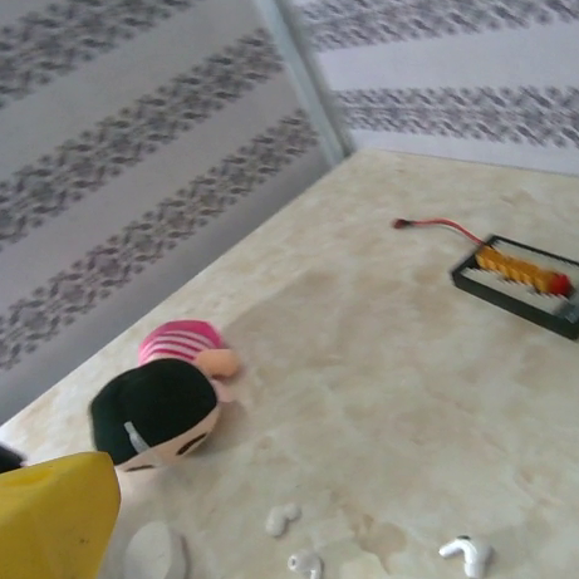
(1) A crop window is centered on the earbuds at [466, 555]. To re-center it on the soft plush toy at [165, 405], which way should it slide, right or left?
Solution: Left.
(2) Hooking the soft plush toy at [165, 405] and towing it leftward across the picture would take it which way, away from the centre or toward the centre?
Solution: Away from the centre.
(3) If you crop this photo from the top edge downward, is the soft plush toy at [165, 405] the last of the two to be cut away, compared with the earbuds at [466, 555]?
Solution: No.
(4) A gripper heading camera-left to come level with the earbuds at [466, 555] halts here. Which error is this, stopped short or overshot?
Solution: Overshot.
